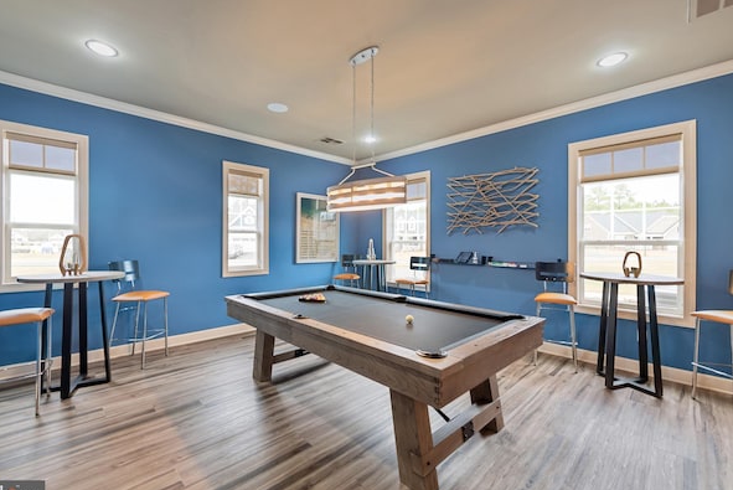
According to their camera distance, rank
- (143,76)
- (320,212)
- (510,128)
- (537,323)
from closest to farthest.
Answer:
(537,323) → (143,76) → (510,128) → (320,212)

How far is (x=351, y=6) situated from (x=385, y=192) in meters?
1.28

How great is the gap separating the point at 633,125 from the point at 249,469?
436 centimetres

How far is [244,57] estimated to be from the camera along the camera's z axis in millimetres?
2630

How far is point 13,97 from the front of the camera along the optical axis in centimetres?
287

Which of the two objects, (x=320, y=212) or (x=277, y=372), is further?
(x=320, y=212)

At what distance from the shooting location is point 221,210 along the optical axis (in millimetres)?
4311

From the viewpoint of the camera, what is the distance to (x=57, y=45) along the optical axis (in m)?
2.40

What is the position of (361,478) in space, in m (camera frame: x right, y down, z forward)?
(-0.03, 1.27, 1.77)

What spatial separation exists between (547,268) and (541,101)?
70.6 inches

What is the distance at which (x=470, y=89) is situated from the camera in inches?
128

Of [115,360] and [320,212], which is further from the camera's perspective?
[320,212]

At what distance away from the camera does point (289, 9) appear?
6.81 ft

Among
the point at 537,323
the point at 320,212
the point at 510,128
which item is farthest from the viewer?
the point at 320,212

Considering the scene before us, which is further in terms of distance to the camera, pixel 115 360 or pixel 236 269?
pixel 236 269

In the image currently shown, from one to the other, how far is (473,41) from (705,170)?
2402 mm

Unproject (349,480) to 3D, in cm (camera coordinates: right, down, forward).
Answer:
(-10, 127, 175)

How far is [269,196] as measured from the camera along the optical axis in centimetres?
483

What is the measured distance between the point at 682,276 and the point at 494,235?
177 centimetres

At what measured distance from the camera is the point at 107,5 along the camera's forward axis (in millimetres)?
2006

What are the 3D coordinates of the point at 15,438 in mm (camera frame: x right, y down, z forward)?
(-2254, 1239, 2011)

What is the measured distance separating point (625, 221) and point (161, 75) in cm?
475

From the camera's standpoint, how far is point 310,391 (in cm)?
277
